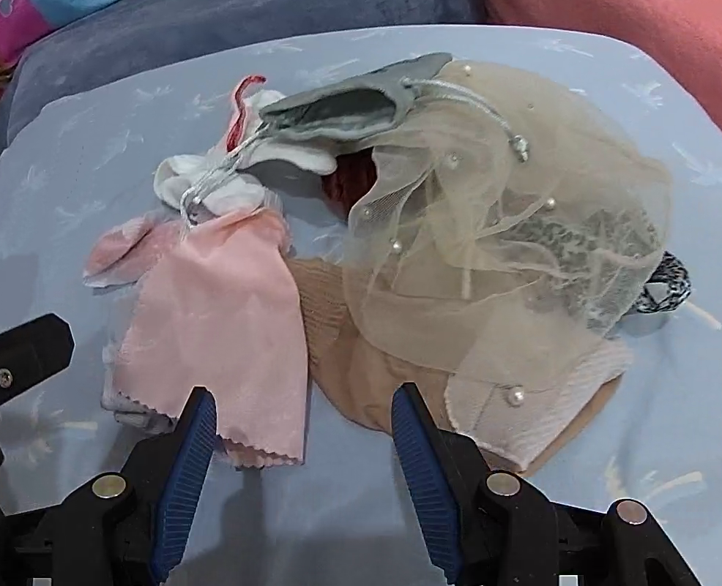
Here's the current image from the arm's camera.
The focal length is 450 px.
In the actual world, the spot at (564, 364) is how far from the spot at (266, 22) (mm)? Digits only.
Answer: 542
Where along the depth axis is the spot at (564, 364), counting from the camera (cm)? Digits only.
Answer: 13.7
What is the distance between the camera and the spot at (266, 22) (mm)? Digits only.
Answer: 493
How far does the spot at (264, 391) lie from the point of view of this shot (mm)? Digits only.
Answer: 151
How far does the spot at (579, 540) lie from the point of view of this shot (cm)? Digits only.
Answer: 7.0
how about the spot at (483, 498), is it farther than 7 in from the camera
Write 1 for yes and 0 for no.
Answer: 0
